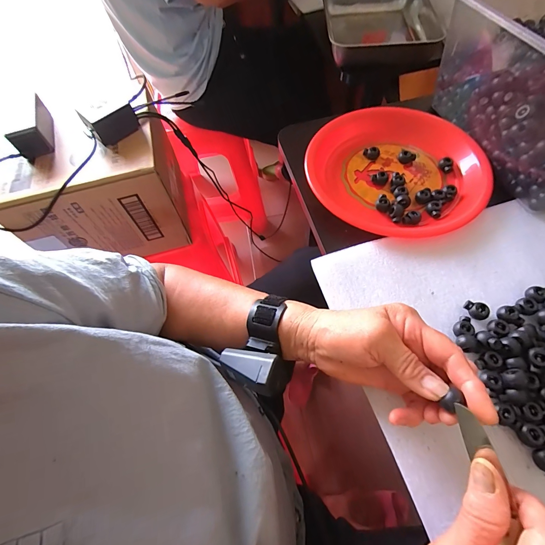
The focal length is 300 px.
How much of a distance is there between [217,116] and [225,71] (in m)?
0.112

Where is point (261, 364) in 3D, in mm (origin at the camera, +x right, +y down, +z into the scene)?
(-10, 84, 277)

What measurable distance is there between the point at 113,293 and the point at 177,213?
37.3 cm

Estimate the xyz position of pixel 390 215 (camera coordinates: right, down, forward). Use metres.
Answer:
(0.147, -0.072, 0.377)

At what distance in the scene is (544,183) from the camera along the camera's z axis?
0.335 metres

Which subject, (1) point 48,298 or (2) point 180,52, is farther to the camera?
(2) point 180,52

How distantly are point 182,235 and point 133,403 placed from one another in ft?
1.637

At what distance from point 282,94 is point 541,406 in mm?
881

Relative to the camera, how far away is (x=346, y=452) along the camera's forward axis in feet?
2.932

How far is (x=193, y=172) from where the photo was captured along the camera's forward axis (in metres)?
1.382

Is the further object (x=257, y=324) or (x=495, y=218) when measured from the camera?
(x=495, y=218)

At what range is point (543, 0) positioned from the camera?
49.8cm

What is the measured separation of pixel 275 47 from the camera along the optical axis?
0.794 meters

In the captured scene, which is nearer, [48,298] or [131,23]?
[48,298]

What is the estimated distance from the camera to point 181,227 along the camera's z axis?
64.3 cm

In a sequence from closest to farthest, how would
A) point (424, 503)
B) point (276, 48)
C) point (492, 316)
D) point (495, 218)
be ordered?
point (424, 503) → point (492, 316) → point (495, 218) → point (276, 48)

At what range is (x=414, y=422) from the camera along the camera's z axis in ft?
0.779

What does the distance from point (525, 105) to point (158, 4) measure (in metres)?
0.712

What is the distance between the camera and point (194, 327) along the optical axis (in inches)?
13.22

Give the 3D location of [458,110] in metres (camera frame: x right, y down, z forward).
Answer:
(0.266, -0.233, 0.431)

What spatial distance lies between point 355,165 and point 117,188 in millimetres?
395

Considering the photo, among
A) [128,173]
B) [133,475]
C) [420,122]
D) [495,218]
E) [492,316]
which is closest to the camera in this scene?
[133,475]

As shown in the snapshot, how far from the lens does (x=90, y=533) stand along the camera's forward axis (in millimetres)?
161
